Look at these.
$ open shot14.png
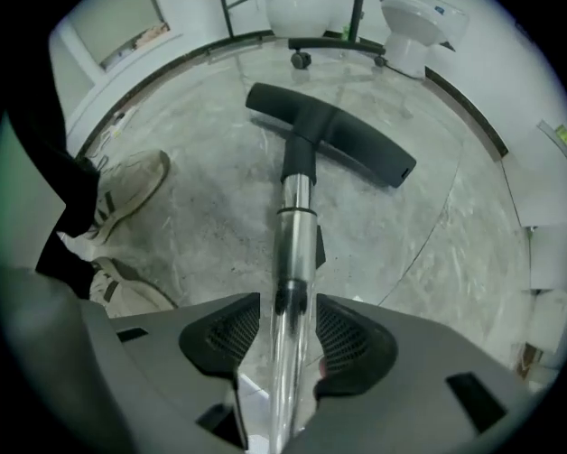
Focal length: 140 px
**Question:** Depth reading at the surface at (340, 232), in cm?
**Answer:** 14.8

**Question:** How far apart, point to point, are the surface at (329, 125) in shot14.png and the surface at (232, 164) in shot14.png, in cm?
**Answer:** 13.2

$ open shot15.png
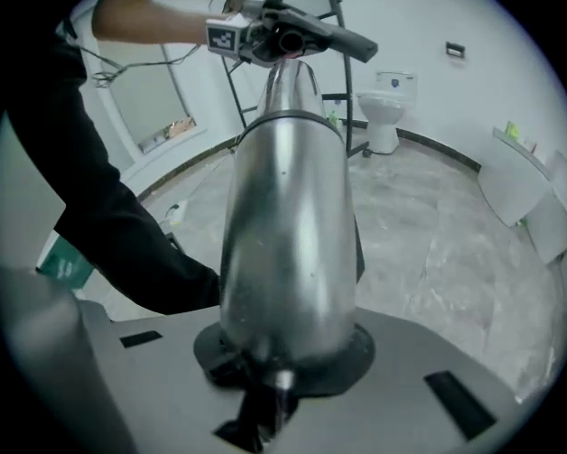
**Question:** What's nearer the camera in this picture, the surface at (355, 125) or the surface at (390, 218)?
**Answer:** surface at (390, 218)

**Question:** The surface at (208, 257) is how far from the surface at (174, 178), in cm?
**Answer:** 138.6

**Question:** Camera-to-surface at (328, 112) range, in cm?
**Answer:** 145.8

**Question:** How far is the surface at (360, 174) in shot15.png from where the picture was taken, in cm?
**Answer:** 67.9

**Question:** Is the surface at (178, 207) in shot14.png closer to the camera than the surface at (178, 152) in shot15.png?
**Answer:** Yes.

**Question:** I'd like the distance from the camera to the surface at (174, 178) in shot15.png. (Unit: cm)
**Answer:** 126.6

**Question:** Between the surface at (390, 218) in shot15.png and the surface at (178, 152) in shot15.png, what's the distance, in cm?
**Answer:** 193.5

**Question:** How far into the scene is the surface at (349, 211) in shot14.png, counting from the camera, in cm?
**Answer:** 15.4

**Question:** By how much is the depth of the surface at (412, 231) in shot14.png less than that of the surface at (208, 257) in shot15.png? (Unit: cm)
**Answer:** 35.8

